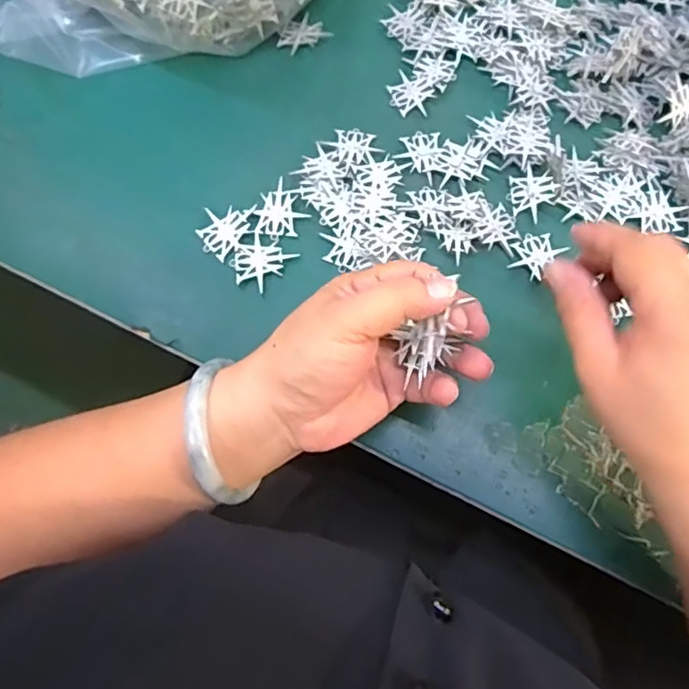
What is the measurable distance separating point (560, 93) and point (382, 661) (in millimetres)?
356

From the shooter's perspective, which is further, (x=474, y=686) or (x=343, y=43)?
(x=343, y=43)

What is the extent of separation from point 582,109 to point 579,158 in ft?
0.126

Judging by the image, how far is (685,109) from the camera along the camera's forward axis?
34.9 centimetres

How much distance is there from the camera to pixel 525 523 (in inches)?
12.67

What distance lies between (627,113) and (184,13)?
1.004 ft

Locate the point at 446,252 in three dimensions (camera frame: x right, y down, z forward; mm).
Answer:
(65, -59, 352)

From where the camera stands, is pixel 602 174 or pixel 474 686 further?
pixel 602 174

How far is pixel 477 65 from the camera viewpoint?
38.6 centimetres

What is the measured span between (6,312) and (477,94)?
1046 millimetres

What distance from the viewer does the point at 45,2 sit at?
388 mm

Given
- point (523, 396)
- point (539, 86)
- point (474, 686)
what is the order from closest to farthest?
point (474, 686) < point (523, 396) < point (539, 86)

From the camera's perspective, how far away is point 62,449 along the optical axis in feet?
0.938

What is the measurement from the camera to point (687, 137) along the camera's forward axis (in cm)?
34.6

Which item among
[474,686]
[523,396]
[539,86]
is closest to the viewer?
[474,686]

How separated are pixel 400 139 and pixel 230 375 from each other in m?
0.205

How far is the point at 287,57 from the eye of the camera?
0.401m

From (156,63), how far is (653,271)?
1.190ft

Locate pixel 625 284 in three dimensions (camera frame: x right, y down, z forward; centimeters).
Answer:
(12.1, -2.6, 23.4)

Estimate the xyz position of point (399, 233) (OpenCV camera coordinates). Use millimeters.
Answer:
(35, -71, 354)

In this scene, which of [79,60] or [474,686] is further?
[79,60]

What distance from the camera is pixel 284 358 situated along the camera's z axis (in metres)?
0.261

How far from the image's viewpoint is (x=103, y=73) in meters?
0.403
